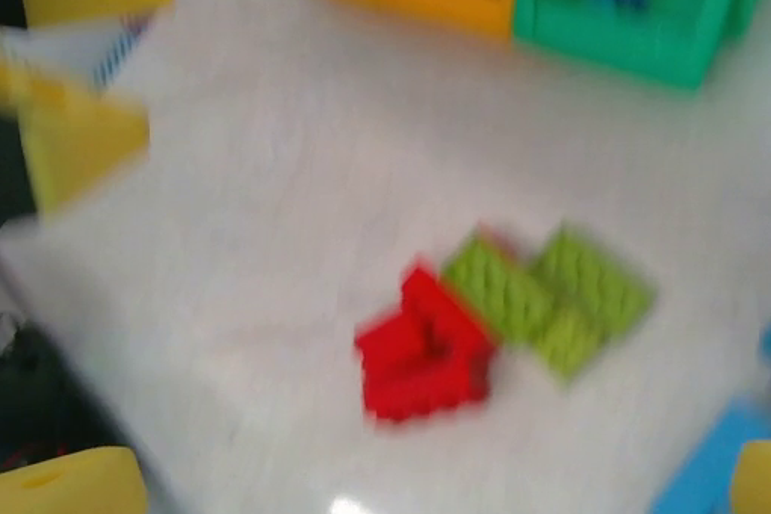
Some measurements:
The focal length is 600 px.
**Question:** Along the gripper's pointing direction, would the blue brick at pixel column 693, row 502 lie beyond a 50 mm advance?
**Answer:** yes

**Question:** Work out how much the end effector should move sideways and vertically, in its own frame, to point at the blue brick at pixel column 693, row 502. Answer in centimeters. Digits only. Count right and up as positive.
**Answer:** (10.9, -12.9)

